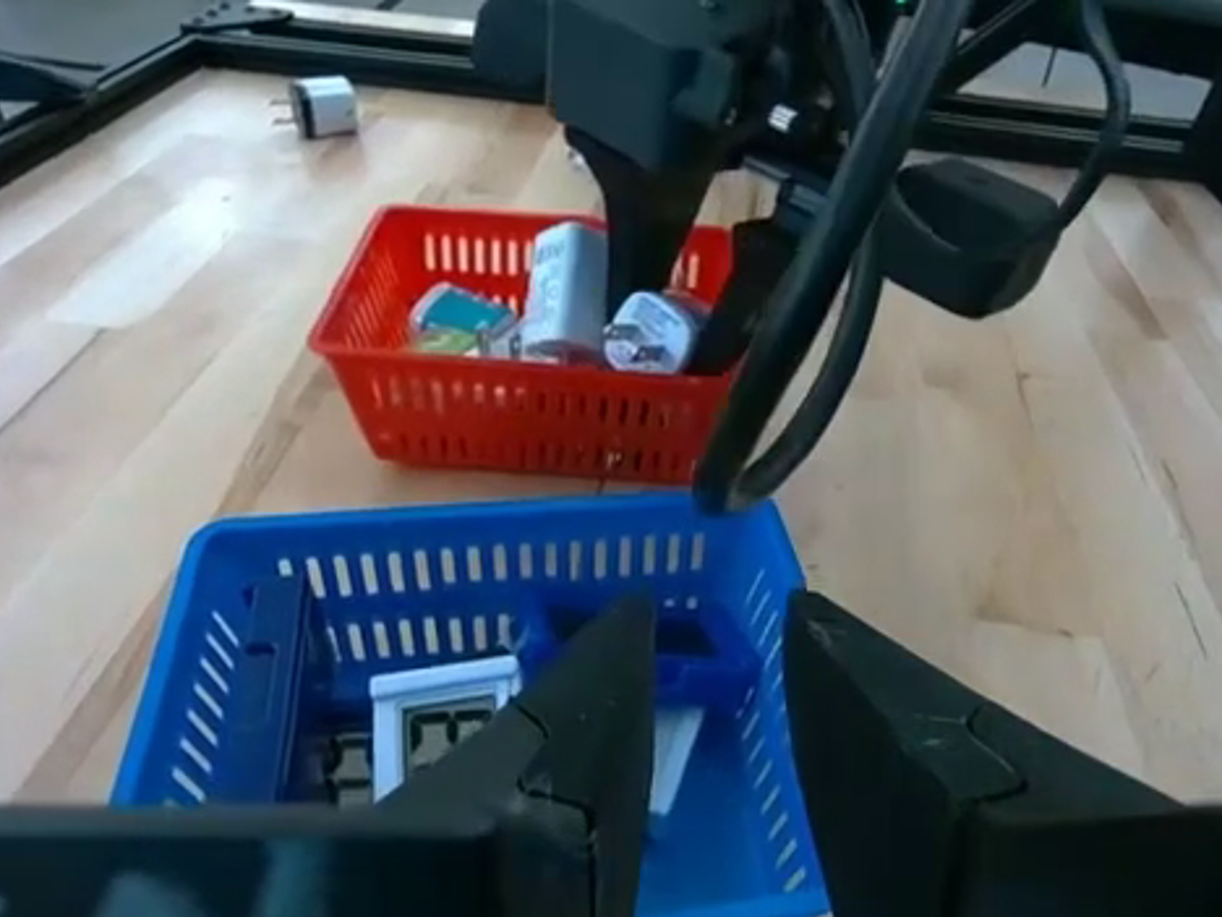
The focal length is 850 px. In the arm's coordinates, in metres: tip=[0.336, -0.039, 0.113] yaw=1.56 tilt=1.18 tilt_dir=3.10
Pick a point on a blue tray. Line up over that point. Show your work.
Blue tray: pixel (486, 552)
Where the gripper would land: below the picture
Gap right in the picture ≈ -0.048 m
Gap up in the picture ≈ 0.090 m
Picture right, in the arm's axes = (cos(yaw), sin(yaw)) = (cos(1.56), sin(1.56)) = (0.011, 1.000)
Picture up, in the arm's axes = (-sin(yaw), cos(yaw)) = (-1.000, 0.011)
Move = gap right × picture right + gap up × picture up = -0.048 × (0.011, 1.000) + 0.090 × (-1.000, 0.011) = (-0.091, -0.047) m
Goal = tip + move = (0.336, -0.039) + (-0.091, -0.047) = (0.245, -0.086) m
Length of the move = √((-0.091)² + (-0.047)²) = 0.102 m
Lined up before the move (within 0.02 m)? 0.102 ≥ 0.02, so no
